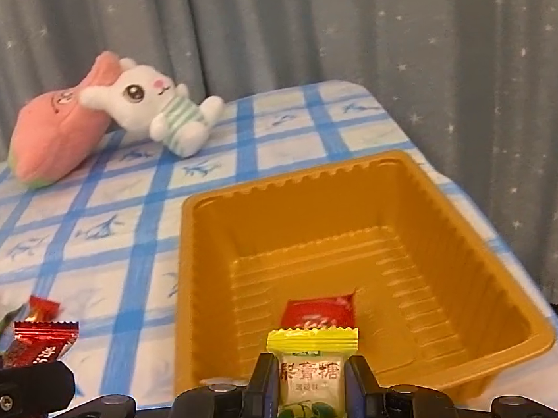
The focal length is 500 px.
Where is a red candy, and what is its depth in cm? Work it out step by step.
Position in the image: (317, 311)
Opposite edges: (283, 312), (354, 310)
Size in the image = sqrt((354 - 283)^2 + (312 - 310)^2) = 71 px
True size ≈ 5.1 cm
Distance = focal length * true size / size in the image = 500 * 5.1 / 71 = 35.9 cm
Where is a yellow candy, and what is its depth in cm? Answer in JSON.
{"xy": [313, 387], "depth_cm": 13.5}
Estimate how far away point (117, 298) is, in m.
0.437
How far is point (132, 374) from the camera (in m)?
0.357
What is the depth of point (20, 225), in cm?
59.1
